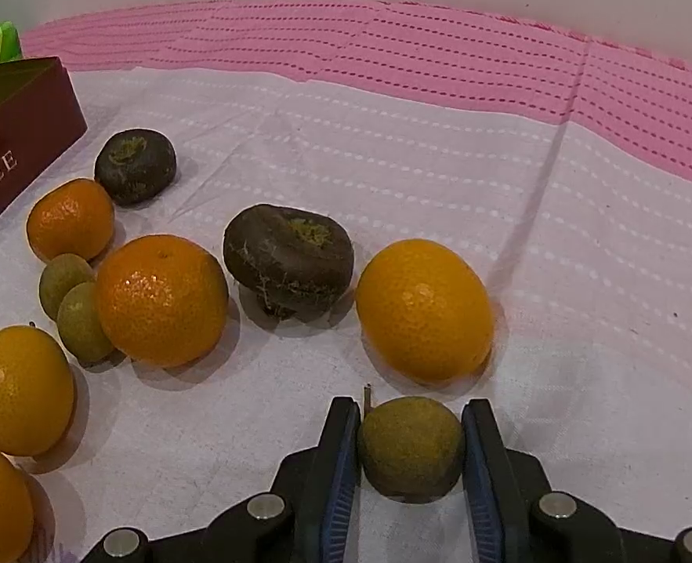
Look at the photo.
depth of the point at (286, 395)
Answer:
13.6 cm
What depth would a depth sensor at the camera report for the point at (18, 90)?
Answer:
20.7 cm
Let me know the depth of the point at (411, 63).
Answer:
26.7 cm
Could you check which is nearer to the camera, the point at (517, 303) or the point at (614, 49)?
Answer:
the point at (517, 303)
